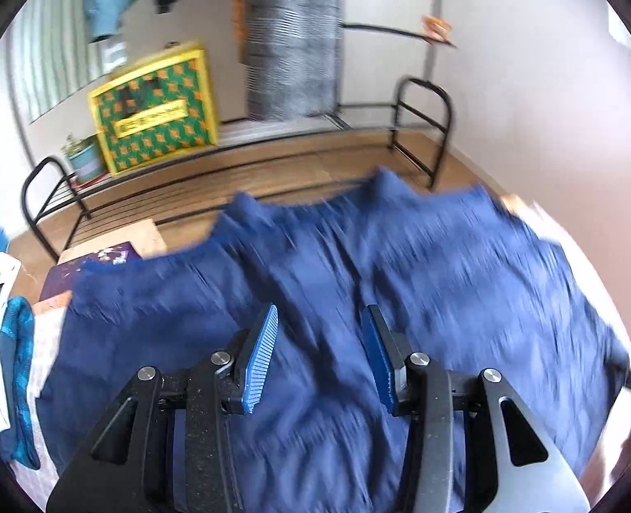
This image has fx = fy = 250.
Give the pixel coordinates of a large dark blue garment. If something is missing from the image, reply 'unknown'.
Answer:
x=399, y=283
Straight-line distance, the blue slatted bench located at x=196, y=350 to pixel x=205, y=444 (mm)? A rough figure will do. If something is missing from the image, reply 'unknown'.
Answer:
unknown
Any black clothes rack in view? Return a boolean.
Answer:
true
